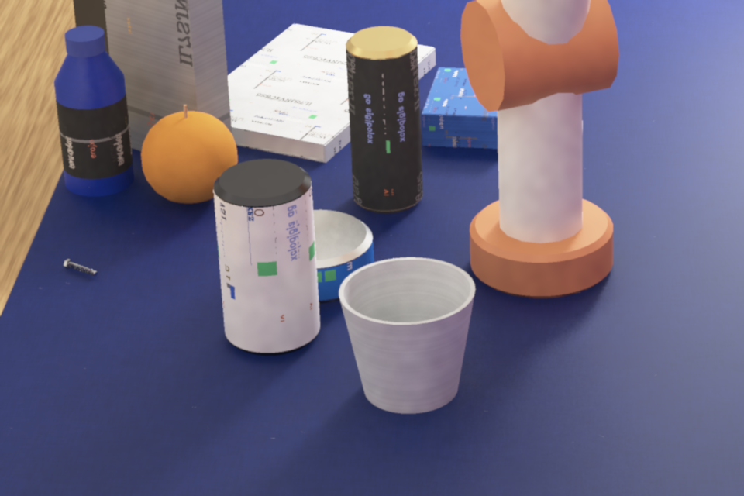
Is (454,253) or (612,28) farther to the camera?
(454,253)

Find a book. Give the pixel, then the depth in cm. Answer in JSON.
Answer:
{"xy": [297, 94], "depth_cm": 210.7}

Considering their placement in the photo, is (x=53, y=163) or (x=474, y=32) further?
(x=53, y=163)

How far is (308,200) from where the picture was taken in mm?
1738

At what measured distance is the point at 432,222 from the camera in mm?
1937

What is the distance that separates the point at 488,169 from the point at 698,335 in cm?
29.6

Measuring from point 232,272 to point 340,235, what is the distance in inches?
4.94

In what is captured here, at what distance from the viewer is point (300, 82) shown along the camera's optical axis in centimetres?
212.7

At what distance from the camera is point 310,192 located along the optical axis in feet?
5.712

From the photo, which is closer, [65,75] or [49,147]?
[65,75]

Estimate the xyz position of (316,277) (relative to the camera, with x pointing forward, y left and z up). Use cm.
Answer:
(177.6, 3.8, -2.0)

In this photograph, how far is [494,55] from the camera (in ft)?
5.749

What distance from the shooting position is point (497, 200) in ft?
6.442

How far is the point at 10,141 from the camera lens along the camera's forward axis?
12.095 feet

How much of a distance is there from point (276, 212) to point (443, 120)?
1.132ft

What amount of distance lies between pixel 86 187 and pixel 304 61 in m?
0.258

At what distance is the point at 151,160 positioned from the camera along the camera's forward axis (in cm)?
195.0

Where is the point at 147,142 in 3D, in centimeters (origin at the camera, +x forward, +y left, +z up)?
(195.7, 17.0, 7.9)
